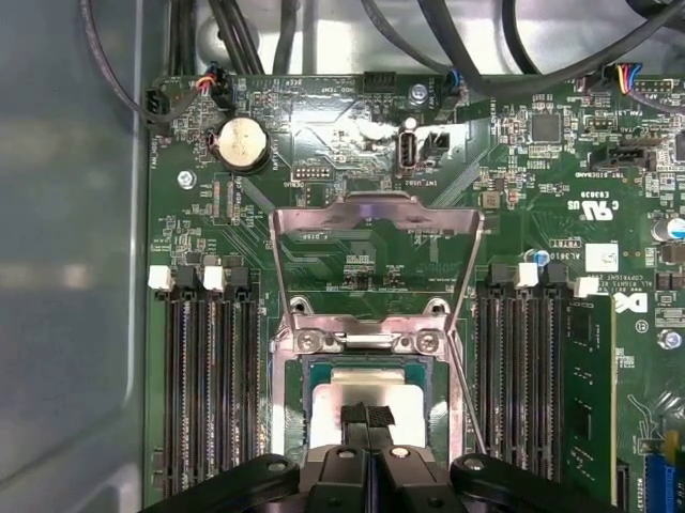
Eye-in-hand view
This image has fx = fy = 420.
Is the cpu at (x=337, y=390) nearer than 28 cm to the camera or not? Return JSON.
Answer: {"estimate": true}
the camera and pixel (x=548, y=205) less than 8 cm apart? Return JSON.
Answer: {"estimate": false}
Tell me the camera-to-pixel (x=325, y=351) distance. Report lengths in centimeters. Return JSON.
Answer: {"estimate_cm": 16.8}
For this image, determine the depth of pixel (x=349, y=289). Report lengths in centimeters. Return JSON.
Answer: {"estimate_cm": 17.4}
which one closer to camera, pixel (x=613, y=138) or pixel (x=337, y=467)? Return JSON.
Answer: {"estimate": "pixel (x=337, y=467)"}
